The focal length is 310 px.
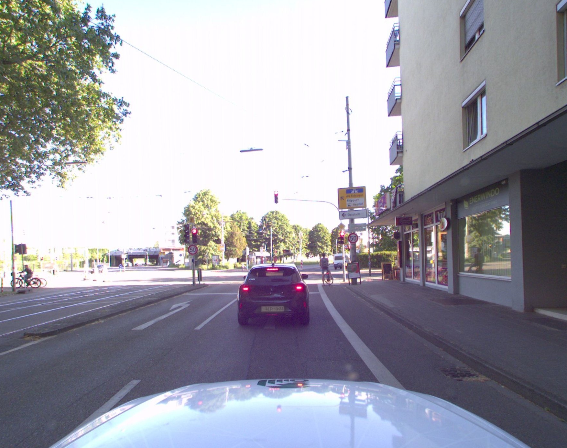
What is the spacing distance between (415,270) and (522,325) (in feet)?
30.3

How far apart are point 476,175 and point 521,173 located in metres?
0.88

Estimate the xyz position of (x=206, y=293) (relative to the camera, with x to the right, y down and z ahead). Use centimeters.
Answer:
(-359, 320, 1423)

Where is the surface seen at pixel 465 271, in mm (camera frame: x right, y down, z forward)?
(5962, 1577, 10281)

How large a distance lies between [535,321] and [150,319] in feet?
28.3

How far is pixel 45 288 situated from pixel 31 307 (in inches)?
519

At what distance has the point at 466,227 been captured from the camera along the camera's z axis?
10.7m

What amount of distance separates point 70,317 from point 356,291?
33.5ft

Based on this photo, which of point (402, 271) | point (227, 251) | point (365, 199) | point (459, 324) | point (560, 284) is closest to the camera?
point (459, 324)

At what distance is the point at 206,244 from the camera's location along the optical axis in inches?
2442

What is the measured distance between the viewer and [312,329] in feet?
21.9

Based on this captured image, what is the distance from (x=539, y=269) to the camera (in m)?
7.03

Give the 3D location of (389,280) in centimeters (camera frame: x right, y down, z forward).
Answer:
(600, 322, 1759)

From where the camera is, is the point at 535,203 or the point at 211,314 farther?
the point at 211,314

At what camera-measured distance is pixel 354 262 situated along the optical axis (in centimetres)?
3809

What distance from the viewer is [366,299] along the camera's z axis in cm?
1084

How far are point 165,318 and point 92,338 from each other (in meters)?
2.19

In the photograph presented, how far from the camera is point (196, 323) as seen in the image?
725 centimetres

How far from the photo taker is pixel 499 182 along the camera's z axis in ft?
26.9

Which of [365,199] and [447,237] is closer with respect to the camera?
[447,237]

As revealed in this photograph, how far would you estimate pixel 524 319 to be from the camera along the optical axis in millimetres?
6236

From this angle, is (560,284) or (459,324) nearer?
(459,324)

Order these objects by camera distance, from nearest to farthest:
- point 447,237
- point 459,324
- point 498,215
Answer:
1. point 459,324
2. point 498,215
3. point 447,237
